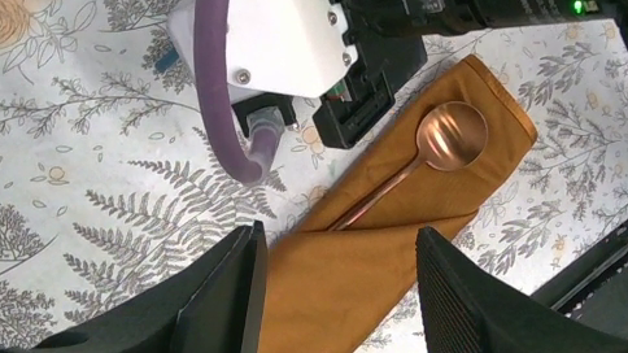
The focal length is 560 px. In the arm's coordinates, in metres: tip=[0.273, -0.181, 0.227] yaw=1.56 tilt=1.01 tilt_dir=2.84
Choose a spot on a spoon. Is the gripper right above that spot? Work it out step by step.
Spoon: pixel (450, 135)
Going straight down, the gripper lands at: (193, 215)
Offset right in the image ≈ 0.174 m
Offset up in the image ≈ 0.057 m
Image right, in the arm's axes = (cos(yaw), sin(yaw)) = (cos(1.56), sin(1.56)) = (0.011, 1.000)
Image up, in the arm's axes = (-sin(yaw), cos(yaw)) = (-1.000, 0.011)
Move = offset right · image right + offset up · image up = 0.174 · (0.011, 1.000) + 0.057 · (-1.000, 0.011) = (-0.055, 0.175) m
New position = tip + move = (0.273, -0.181) + (-0.055, 0.175) = (0.218, -0.006) m
Distance to move = √((-0.055)² + 0.175²) = 0.183 m
Lined up (within 0.02 m)? 0.183 ≥ 0.02, so no
